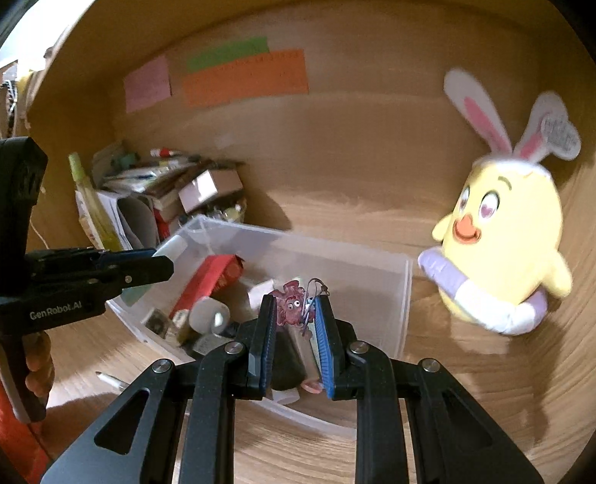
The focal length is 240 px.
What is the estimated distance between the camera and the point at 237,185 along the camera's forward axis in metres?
0.354

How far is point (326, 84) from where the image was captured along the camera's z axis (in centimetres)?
24.3

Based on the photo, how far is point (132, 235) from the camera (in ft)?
0.947

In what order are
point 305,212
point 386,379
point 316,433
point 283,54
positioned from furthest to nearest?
1. point 305,212
2. point 283,54
3. point 316,433
4. point 386,379

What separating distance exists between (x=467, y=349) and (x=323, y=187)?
0.279 metres

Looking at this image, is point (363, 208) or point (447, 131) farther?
point (363, 208)

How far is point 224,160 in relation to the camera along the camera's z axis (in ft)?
1.158

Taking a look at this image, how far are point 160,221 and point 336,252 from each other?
277 millimetres

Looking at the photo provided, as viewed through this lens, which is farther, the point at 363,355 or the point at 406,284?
the point at 406,284

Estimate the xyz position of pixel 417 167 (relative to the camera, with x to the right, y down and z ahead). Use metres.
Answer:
(0.153, -0.096, 0.265)

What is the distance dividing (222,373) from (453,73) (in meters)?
0.320

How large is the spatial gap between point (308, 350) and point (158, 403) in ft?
0.471

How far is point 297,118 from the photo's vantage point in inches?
11.11

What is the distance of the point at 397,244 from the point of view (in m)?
0.335

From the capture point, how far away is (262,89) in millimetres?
269

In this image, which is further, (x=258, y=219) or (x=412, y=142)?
(x=258, y=219)

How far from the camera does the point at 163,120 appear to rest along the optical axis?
1.110 feet

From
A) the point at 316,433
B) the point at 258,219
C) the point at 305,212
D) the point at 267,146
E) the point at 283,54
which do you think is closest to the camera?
the point at 316,433

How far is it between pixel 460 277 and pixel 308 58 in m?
0.293

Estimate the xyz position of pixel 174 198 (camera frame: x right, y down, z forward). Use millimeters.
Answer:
(-190, -67, 325)

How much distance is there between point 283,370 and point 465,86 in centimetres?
32.5

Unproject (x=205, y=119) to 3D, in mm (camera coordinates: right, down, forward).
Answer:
(-145, -196, 318)

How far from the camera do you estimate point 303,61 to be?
231mm
